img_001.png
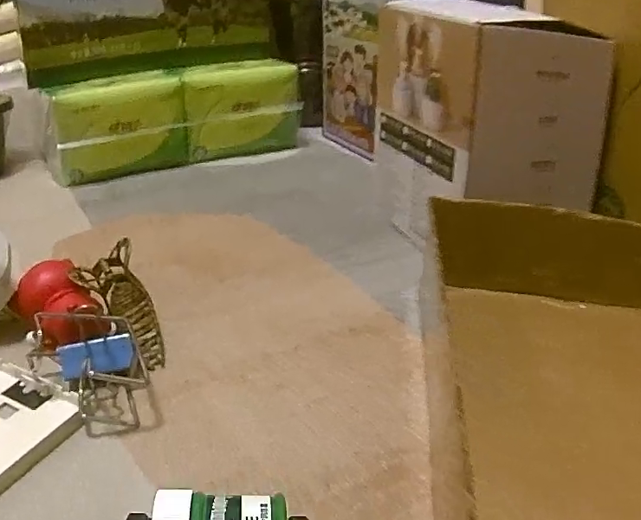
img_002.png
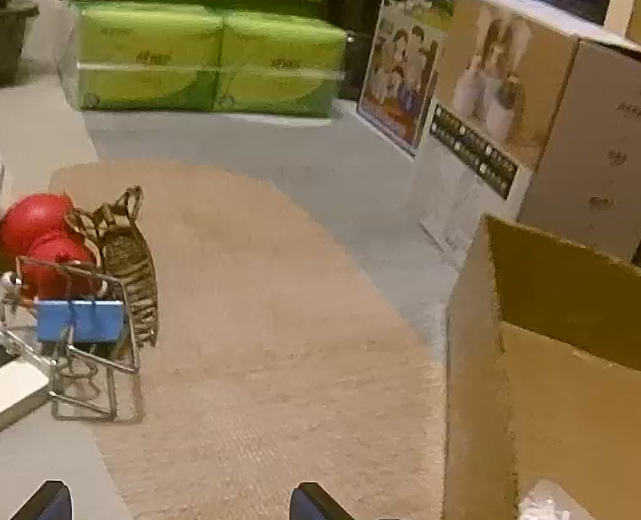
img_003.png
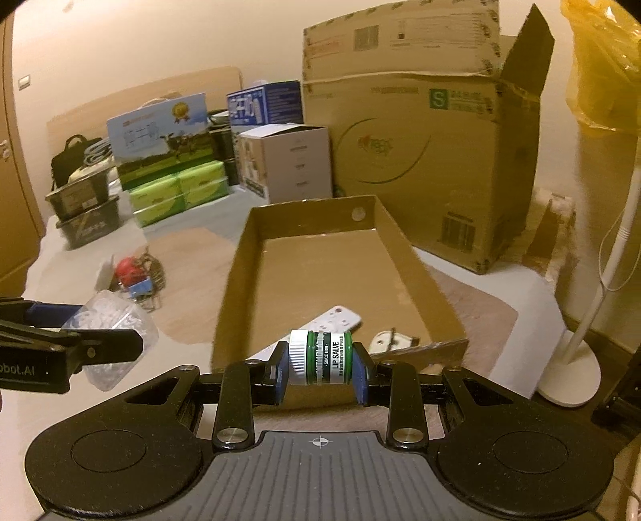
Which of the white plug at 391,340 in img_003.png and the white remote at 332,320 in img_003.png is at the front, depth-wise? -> the white plug
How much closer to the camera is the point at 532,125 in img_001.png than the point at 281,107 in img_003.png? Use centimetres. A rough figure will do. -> 12 centimetres
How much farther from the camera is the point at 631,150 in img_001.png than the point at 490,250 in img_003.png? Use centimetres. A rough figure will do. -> 7 centimetres
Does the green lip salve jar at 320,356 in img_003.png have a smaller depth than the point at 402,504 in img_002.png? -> yep
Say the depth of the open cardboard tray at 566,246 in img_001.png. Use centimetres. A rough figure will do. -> 41 centimetres
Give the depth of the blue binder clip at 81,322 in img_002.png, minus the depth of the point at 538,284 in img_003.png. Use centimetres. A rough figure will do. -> -9 centimetres
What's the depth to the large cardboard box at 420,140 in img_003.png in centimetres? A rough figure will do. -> 37 centimetres
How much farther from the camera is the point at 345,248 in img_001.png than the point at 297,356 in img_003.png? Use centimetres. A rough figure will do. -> 36 centimetres
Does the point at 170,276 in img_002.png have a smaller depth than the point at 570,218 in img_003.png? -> yep
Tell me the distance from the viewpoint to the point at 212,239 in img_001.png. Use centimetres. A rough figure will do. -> 49 centimetres
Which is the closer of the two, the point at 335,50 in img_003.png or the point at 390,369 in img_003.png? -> the point at 390,369 in img_003.png
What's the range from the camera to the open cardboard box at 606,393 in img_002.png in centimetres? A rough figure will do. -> 35 centimetres
